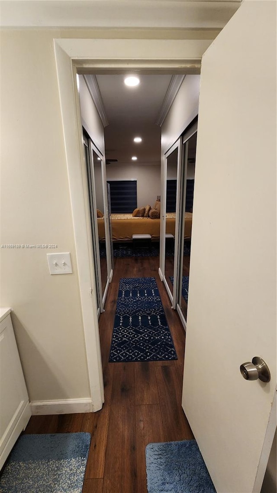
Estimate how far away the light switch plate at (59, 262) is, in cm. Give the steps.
Endpoints: (47, 263), (71, 263)
Actual size ~ 14.0 cm
Size in pixels = 71 - 47 = 24 px
Focal length ~ 190 px
Distance = focal length * actual size / size in pixels = 190 * 14.0 / 24 = 110.8 cm
